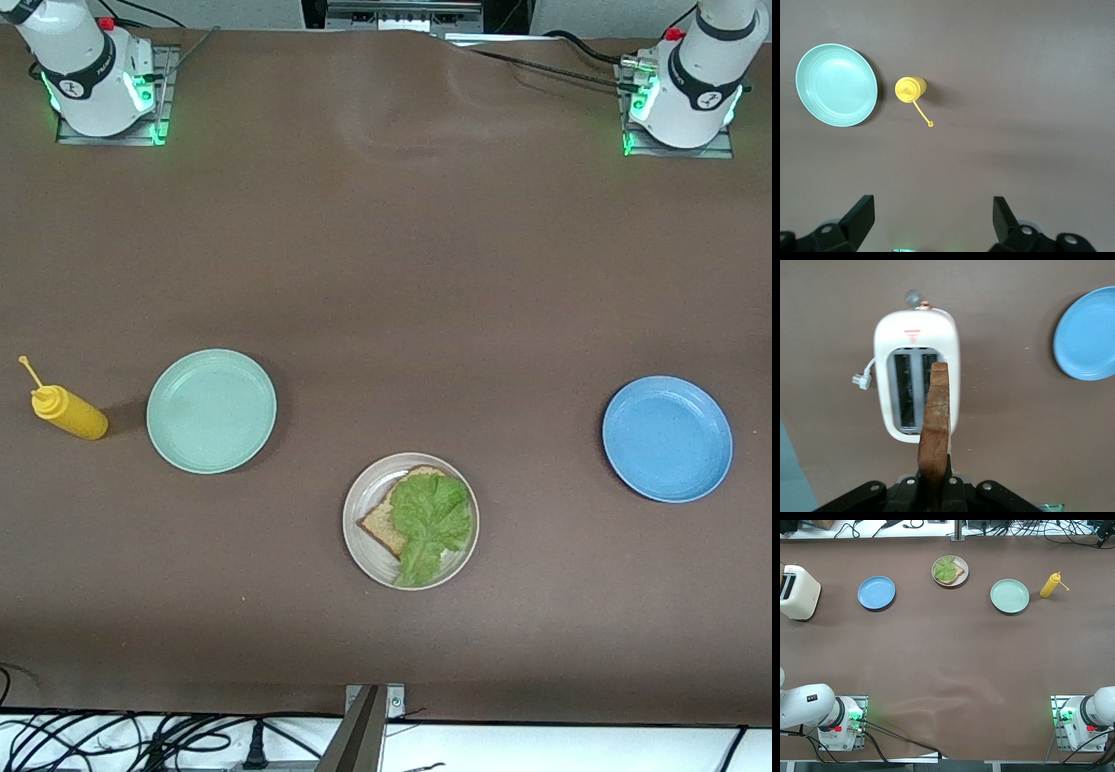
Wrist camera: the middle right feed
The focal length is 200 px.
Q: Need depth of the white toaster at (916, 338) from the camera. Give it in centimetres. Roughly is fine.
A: 29
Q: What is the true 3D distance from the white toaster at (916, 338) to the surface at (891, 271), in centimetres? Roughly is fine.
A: 21
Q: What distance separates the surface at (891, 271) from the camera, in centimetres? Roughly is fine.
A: 40
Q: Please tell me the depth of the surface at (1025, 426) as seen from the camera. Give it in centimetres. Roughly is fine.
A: 54
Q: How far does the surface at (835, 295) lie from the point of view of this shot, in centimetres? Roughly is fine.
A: 41
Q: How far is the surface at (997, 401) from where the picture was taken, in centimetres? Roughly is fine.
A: 51
